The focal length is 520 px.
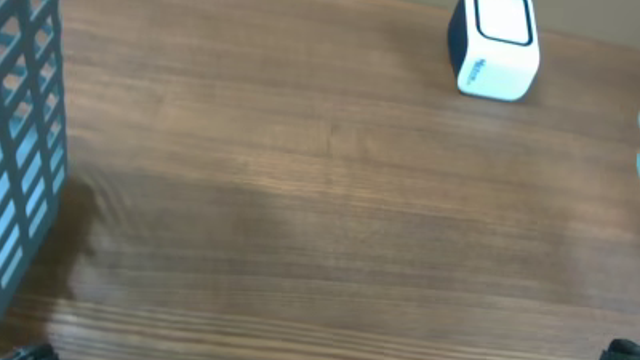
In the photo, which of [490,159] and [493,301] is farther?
[490,159]

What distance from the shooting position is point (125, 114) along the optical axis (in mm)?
475

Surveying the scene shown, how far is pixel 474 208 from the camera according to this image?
0.485 metres

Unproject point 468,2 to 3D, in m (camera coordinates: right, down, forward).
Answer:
(0.171, -0.204, 0.594)

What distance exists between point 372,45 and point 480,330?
0.369 m

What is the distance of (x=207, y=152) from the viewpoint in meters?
0.463

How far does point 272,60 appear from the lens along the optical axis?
1.879 feet

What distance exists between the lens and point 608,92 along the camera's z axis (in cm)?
67.6

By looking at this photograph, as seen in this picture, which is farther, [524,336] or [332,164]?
[332,164]

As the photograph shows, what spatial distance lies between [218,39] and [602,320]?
46.9cm

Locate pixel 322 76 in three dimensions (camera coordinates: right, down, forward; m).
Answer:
(0.003, -0.113, 0.570)

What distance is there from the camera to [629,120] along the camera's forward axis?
0.643m

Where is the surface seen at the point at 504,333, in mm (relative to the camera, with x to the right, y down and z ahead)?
(145, 121, 401)

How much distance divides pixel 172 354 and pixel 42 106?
0.565ft

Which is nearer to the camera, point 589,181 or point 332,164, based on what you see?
point 332,164

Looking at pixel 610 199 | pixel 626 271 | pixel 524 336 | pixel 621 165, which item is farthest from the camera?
pixel 621 165

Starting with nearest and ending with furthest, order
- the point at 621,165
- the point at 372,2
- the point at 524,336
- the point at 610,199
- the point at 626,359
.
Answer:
the point at 626,359 < the point at 524,336 < the point at 610,199 < the point at 621,165 < the point at 372,2

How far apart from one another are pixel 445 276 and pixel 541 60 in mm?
409

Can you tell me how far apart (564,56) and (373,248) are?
468 mm

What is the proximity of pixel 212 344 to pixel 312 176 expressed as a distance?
0.585ft

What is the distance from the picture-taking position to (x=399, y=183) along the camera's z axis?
0.488 metres

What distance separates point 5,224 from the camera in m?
0.296

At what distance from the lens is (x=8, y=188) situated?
0.278 metres
